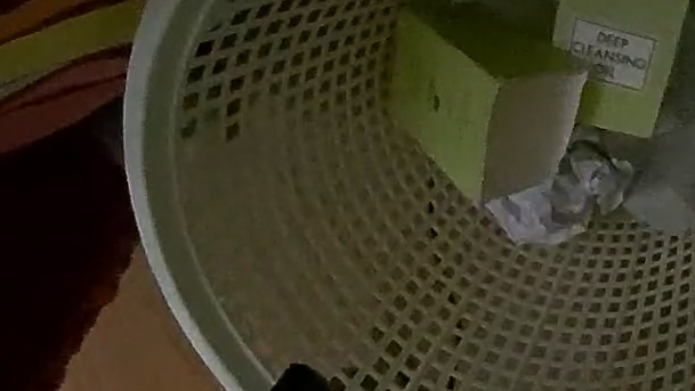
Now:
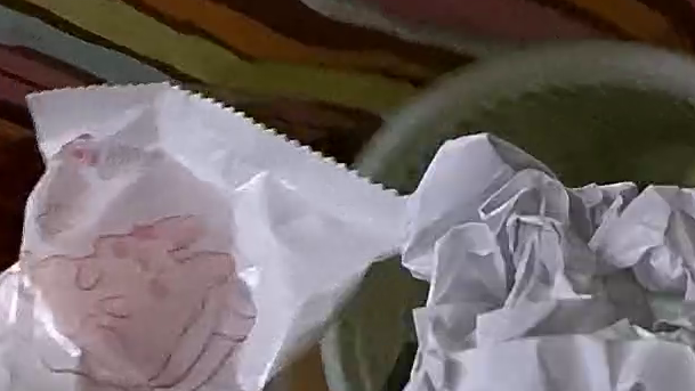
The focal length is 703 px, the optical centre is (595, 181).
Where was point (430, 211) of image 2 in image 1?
moved
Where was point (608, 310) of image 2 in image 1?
moved
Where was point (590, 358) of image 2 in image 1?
moved
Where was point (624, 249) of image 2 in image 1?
moved
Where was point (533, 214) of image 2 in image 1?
moved
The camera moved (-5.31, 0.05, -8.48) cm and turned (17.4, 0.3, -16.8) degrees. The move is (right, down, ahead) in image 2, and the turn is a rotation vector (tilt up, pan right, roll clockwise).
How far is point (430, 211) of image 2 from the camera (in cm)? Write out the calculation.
Same point in image 1: it moved, so can't triangulate
Estimated depth ≈ 10.3 cm
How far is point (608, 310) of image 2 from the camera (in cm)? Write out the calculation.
Same point in image 1: it moved, so can't triangulate
Estimated depth ≈ 9.2 cm
